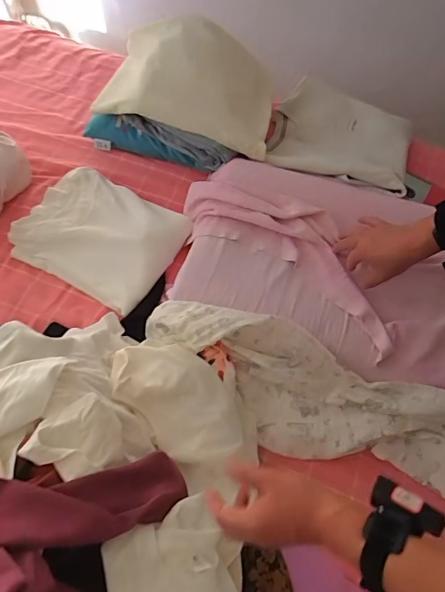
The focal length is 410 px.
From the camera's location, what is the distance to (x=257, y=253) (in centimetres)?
77.8

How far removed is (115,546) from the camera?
501 mm

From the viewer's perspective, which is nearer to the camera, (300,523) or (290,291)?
(300,523)

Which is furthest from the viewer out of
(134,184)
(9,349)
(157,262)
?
(134,184)

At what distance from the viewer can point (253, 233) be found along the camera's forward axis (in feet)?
2.590

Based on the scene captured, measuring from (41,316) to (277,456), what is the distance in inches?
20.73

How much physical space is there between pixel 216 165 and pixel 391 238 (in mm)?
429

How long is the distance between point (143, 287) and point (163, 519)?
434 mm

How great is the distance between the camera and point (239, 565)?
58.6 cm

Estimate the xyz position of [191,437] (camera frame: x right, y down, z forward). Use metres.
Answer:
(-0.049, 0.224, 0.638)

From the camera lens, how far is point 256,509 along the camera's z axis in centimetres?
43.3

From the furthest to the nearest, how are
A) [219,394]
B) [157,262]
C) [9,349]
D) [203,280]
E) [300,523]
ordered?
1. [157,262]
2. [203,280]
3. [219,394]
4. [9,349]
5. [300,523]

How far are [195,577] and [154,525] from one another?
0.080 m

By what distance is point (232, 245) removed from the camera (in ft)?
2.577

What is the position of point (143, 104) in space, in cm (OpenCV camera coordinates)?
(-17.0, -41.4, 87.5)

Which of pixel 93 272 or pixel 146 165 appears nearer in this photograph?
pixel 93 272

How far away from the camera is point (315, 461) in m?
0.714

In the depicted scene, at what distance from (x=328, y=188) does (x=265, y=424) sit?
484 mm

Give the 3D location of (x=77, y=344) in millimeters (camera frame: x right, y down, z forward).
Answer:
(-236, 79, 661)

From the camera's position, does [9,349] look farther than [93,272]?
No

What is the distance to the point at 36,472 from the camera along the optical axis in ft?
1.646

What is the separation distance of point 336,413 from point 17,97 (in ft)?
3.784

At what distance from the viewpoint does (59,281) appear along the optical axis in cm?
85.4
